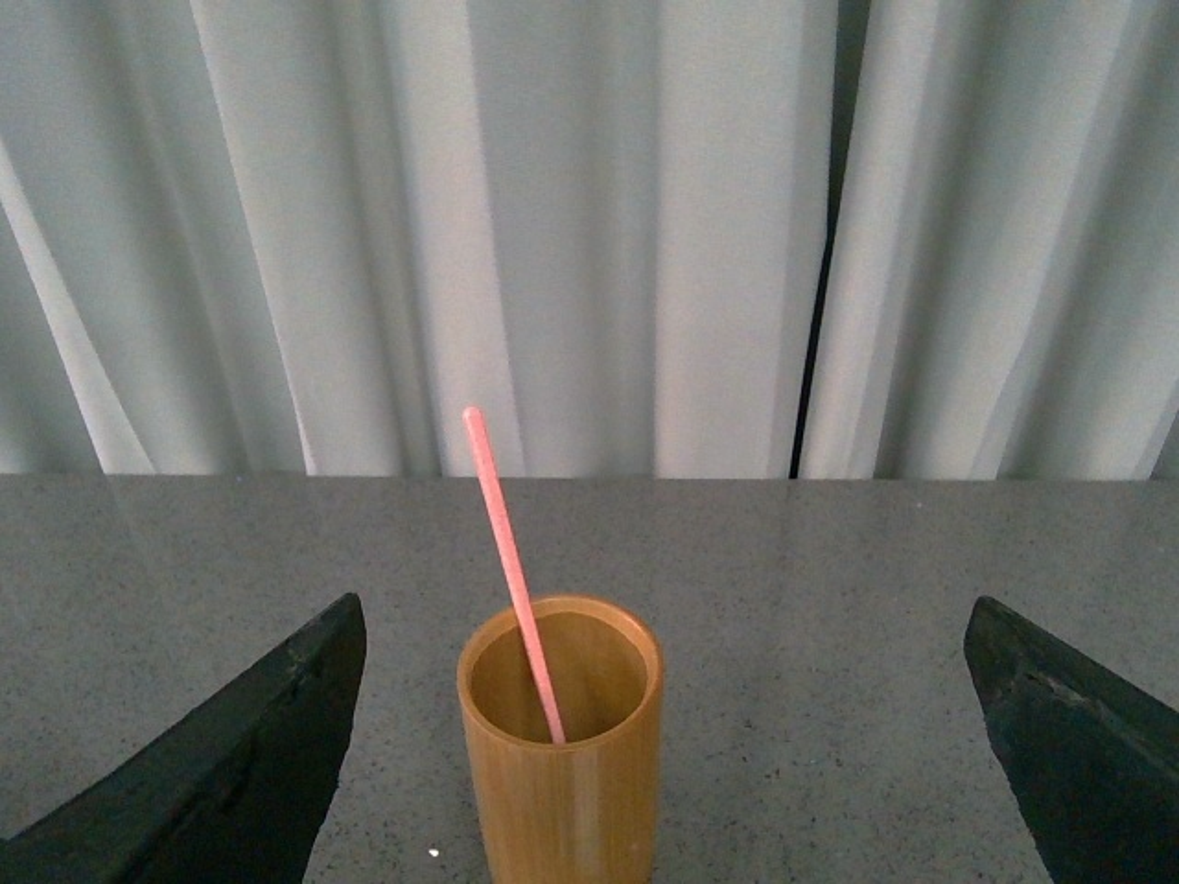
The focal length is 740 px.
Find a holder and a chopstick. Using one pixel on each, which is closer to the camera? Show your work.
Holder: at (562, 794), depth ≈ 26.6 cm
Chopstick: at (513, 573), depth ≈ 31.4 cm
Compare the depths: 26.6 < 31.4
Closer: holder
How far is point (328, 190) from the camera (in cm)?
53.9
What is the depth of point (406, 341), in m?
0.637
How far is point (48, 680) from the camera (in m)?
0.456
